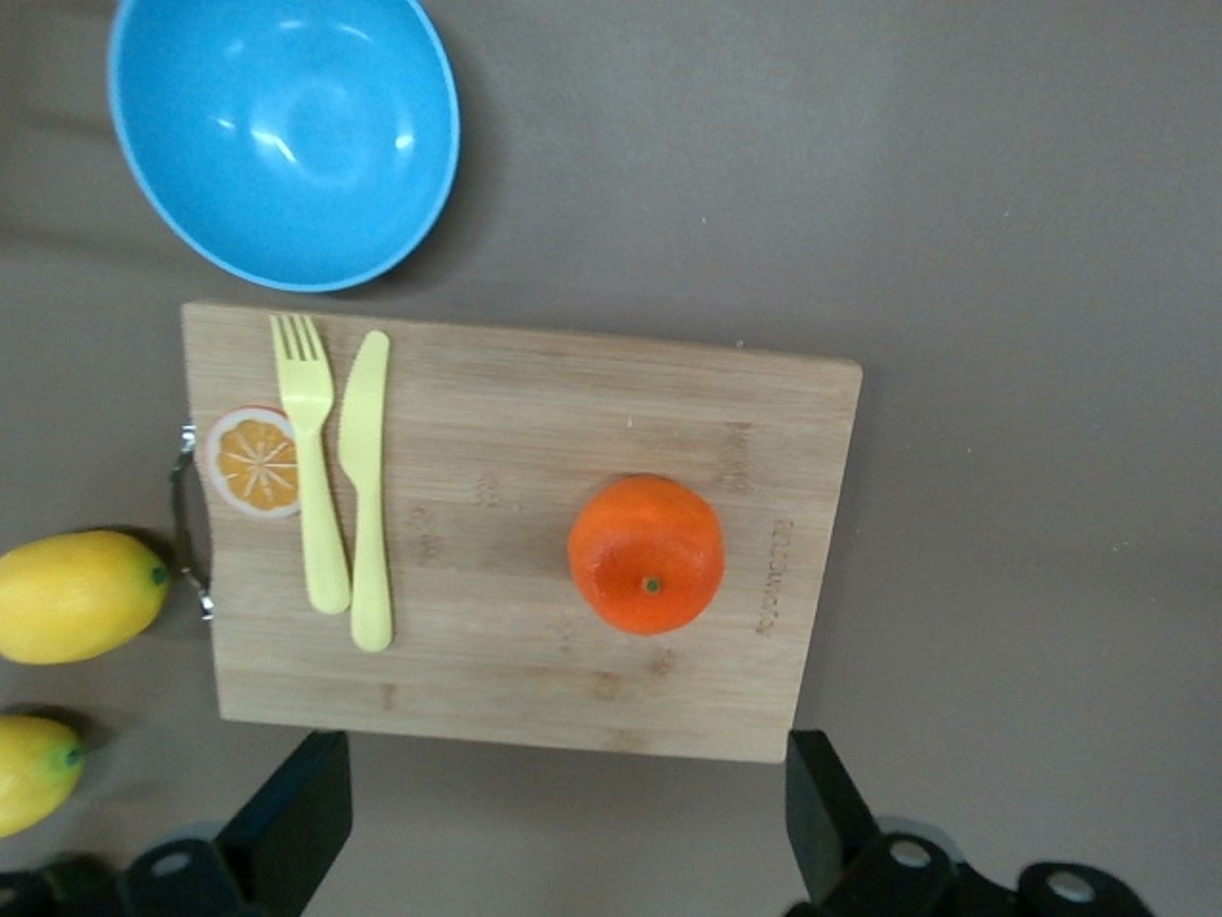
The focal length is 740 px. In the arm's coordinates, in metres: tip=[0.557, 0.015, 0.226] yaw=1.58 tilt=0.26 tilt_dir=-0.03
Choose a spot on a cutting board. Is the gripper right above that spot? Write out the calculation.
Cutting board: pixel (510, 421)
Where the gripper would land: (601, 438)
Offset right in the image ~ -0.045 m
Offset up in the image ~ 0.009 m
Image right, in the arm's axes = (cos(yaw), sin(yaw)) = (cos(1.58), sin(1.58)) = (-0.009, 1.000)
Image up, in the arm's axes = (-sin(yaw), cos(yaw)) = (-1.000, -0.009)
Move = offset right * image right + offset up * image up = -0.045 * (-0.009, 1.000) + 0.009 * (-1.000, -0.009) = (-0.009, -0.045) m
Target = tip + move = (0.557, 0.015) + (-0.009, -0.045) = (0.548, -0.030) m
Length of the move = sqrt((-0.009)**2 + (-0.045)**2) = 0.046 m
Lined up (within 0.02 m)? 0.046 >= 0.02, so no
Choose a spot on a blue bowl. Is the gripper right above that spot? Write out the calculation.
Blue bowl: pixel (287, 125)
Where the gripper would land: (601, 438)
Offset right in the image ~ -0.138 m
Offset up in the image ~ 0.148 m
Image right, in the arm's axes = (cos(yaw), sin(yaw)) = (cos(1.58), sin(1.58)) = (-0.009, 1.000)
Image up, in the arm's axes = (-sin(yaw), cos(yaw)) = (-1.000, -0.009)
Move = offset right * image right + offset up * image up = -0.138 * (-0.009, 1.000) + 0.148 * (-1.000, -0.009) = (-0.147, -0.139) m
Target = tip + move = (0.557, 0.015) + (-0.147, -0.139) = (0.410, -0.124) m
Length of the move = sqrt((-0.147)**2 + (-0.139)**2) = 0.202 m
Lined up (within 0.02 m)? 0.202 >= 0.02, so no
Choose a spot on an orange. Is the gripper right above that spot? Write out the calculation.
Orange: pixel (646, 554)
Where the gripper would land: (601, 438)
Offset right in the image ~ 0.022 m
Offset up in the image ~ -0.036 m
Image right, in the arm's axes = (cos(yaw), sin(yaw)) = (cos(1.58), sin(1.58)) = (-0.009, 1.000)
Image up, in the arm's axes = (-sin(yaw), cos(yaw)) = (-1.000, -0.009)
Move = offset right * image right + offset up * image up = 0.022 * (-0.009, 1.000) + (-0.036) * (-1.000, -0.009) = (0.036, 0.022) m
Target = tip + move = (0.557, 0.015) + (0.036, 0.022) = (0.593, 0.037) m
Length of the move = sqrt(0.036**2 + 0.022**2) = 0.042 m
Lined up (within 0.02 m)? 0.042 >= 0.02, so no
